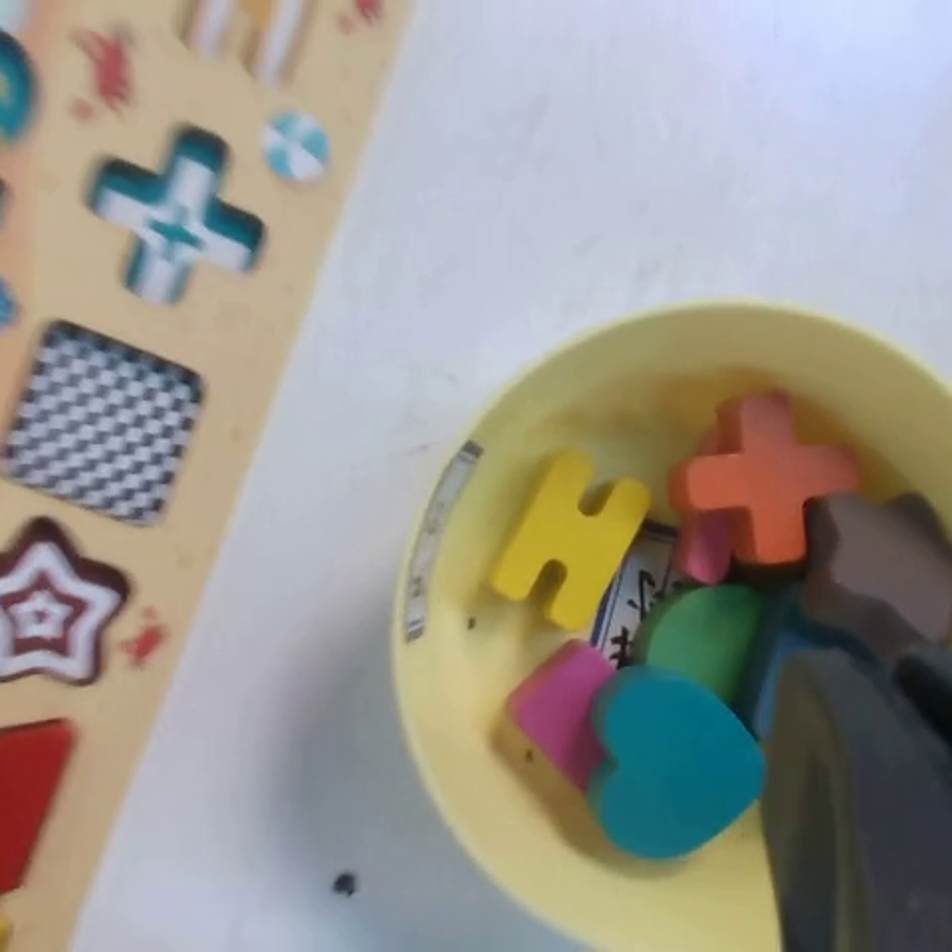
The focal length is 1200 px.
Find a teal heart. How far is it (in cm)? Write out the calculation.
Pixel: (681, 772)
Opposite edges: (595, 700), (723, 828)
Apparent span = sqrt((723 - 595)**2 + (828 - 700)**2) = 181 px
Physical span ~ 3.4 cm
Depth = focal length * physical span / apparent span = 1200 * 3.4 / 181 = 22.5 cm
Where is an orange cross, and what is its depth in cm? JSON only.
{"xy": [760, 476], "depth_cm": 23.4}
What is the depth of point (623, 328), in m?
0.213
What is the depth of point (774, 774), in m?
0.120
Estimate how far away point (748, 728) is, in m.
0.236
